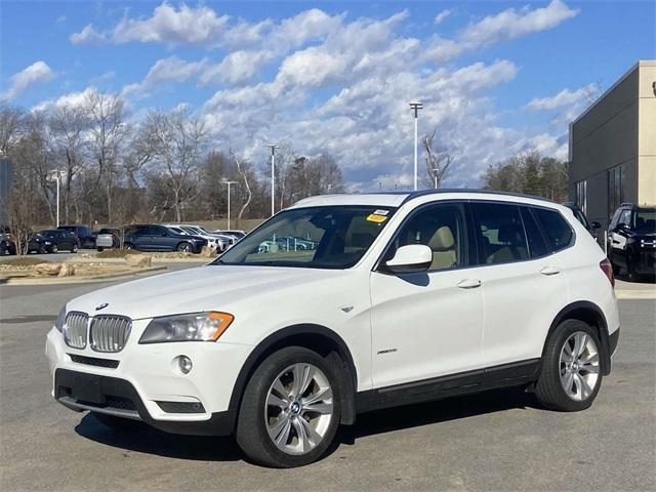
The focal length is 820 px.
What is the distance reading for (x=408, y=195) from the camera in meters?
6.50

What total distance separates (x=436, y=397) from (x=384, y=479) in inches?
42.6

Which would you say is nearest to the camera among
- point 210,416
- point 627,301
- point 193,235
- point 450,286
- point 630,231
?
point 210,416

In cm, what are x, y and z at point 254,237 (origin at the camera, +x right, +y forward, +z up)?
(-64, 711, 8)

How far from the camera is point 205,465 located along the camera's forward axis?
18.1ft

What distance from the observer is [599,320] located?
289 inches

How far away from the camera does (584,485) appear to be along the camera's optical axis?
5125mm

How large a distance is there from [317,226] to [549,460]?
250 centimetres

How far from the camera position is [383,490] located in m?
4.99

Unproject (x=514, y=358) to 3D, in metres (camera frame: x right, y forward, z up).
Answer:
(1.51, 6.63, -0.91)

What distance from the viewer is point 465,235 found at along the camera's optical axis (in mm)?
6578

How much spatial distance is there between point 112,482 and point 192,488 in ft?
1.80

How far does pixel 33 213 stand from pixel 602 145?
27297 millimetres

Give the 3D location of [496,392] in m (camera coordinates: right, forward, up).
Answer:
(1.66, 8.06, -1.44)

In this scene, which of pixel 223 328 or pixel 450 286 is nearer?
pixel 223 328

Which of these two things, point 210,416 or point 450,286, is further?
point 450,286

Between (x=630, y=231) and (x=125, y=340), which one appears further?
(x=630, y=231)

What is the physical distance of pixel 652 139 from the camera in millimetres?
30438

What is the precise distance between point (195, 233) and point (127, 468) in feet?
141

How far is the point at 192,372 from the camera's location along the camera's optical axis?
16.5 feet

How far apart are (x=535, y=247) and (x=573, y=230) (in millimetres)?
651

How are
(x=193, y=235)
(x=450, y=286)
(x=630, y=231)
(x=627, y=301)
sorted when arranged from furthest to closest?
1. (x=193, y=235)
2. (x=630, y=231)
3. (x=627, y=301)
4. (x=450, y=286)

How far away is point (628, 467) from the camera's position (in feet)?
18.1
